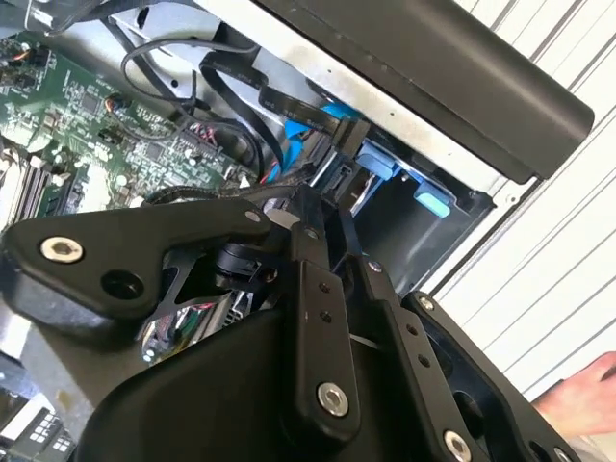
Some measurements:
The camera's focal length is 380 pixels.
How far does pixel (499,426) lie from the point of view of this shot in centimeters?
It's about 8.7cm away.
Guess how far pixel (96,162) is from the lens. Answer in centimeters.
About 31.8cm from the camera.
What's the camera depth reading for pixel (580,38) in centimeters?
About 26.8cm.
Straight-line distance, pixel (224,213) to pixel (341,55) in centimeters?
Approximately 7.4cm.
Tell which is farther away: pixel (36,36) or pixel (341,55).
pixel (36,36)
